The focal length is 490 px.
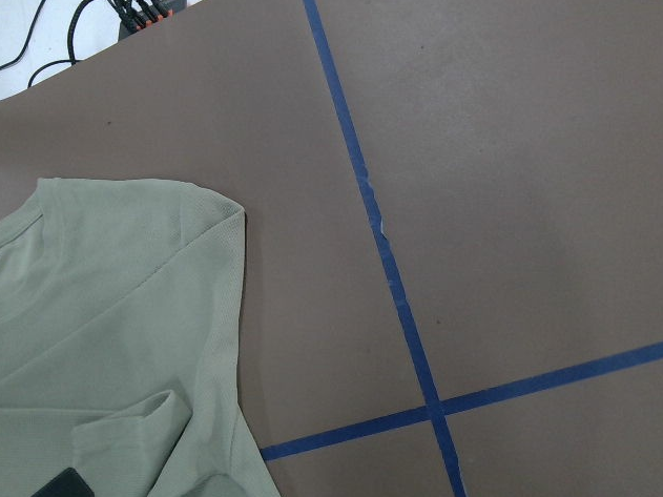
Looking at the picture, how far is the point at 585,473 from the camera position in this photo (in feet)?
1.007

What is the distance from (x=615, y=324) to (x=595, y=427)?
67mm

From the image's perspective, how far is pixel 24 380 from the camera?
43.4 centimetres

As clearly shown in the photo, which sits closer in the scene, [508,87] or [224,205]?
[508,87]

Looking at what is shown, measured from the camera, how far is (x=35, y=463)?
415mm

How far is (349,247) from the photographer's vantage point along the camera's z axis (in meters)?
0.374

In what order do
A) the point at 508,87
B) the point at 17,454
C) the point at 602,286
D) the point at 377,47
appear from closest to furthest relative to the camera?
the point at 602,286 → the point at 508,87 → the point at 377,47 → the point at 17,454

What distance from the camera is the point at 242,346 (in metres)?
0.384

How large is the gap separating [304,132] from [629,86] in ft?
0.788

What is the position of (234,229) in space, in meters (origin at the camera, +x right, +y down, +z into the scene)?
(-0.079, -0.016, 0.398)

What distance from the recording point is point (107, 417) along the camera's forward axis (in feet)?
1.323

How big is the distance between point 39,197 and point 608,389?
0.503 m

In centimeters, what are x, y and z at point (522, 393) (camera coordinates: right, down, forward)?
(12.7, 9.7, 32.4)

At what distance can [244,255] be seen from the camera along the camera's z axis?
39.4 cm

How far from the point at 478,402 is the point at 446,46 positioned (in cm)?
26.8

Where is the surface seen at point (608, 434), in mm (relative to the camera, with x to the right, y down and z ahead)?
(176, 118, 307)

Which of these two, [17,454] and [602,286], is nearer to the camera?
[602,286]

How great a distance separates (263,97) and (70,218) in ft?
0.698

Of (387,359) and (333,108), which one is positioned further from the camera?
(333,108)

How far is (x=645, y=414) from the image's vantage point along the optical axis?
0.996ft

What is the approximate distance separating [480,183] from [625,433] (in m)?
0.188

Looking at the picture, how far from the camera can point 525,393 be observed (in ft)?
1.061

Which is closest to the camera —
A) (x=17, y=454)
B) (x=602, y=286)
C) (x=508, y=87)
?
(x=602, y=286)
